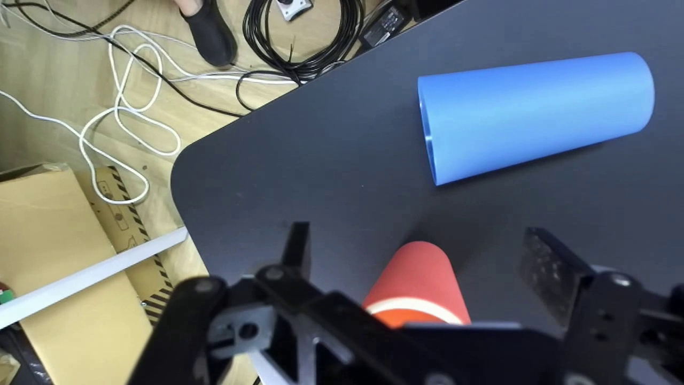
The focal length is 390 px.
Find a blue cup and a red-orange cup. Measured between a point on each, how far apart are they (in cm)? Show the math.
Blue cup: pixel (535, 117), depth ≈ 27.9 cm
Red-orange cup: pixel (416, 278), depth ≈ 27.2 cm
Offset in the image plane ≈ 14.1 cm
Depth offset = 27.9 − 27.2 = 0.7 cm
Straight-line distance = √(offset in the image plane² + depth offset²) = √(14.1² + 0.7²) = 14.1 cm
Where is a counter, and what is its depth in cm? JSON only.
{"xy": [320, 176], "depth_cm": 39.7}
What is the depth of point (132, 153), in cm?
133.9
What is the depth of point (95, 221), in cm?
115.3
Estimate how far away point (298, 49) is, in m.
1.132
